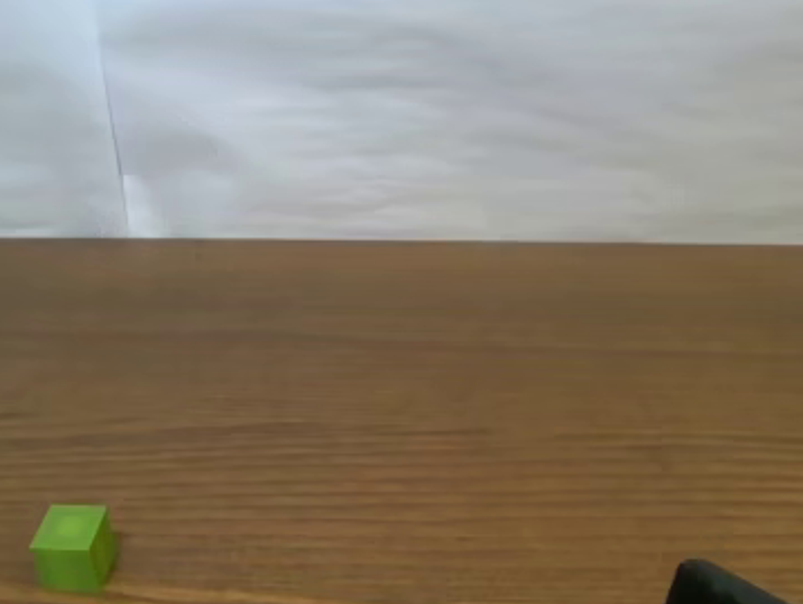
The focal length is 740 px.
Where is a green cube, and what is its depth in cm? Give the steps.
Position in the image: (72, 546)
Opposite edges: (30, 547), (115, 547)
Apparent size = 115 − 30 = 85 px
Real size ≈ 3.6 cm
Depth = focal length × real size / apparent size = 740 × 3.6 / 85 = 31.3 cm
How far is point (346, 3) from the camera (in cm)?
53.4
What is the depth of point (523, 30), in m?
0.531
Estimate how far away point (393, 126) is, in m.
0.581
